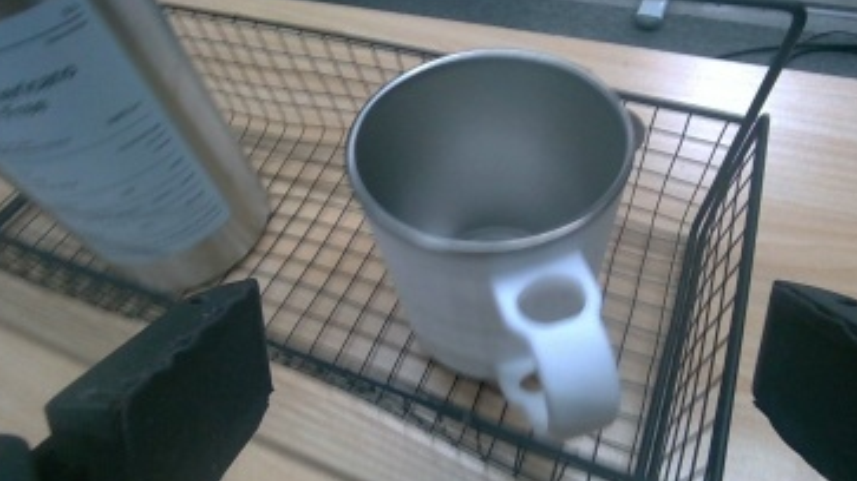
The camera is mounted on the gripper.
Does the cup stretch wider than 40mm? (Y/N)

Y

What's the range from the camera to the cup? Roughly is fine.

208mm

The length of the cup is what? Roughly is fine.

121mm

